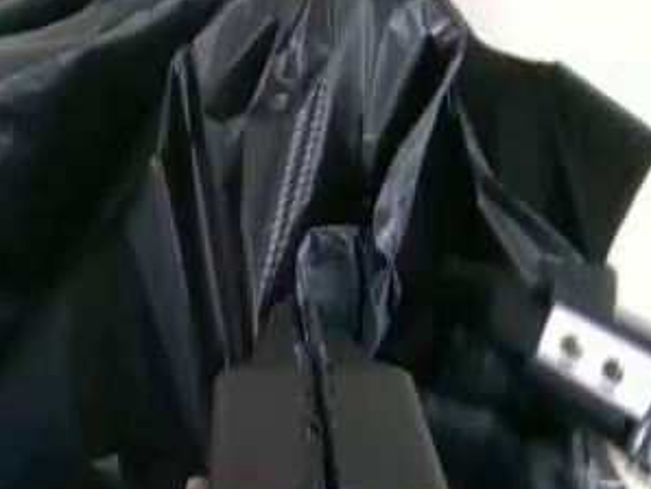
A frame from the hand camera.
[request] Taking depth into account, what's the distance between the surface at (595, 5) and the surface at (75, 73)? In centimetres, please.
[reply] 30.4 cm
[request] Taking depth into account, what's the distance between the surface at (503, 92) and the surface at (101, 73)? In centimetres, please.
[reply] 18.2 cm
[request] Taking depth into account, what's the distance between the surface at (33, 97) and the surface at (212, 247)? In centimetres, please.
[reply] 6.7 cm
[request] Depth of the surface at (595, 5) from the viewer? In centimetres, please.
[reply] 40.5 cm
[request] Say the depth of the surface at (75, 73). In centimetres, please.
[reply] 19.1 cm
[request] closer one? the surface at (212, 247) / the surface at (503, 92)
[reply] the surface at (212, 247)
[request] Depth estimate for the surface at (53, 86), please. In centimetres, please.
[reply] 19.0 cm
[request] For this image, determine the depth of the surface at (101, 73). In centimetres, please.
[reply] 19.4 cm
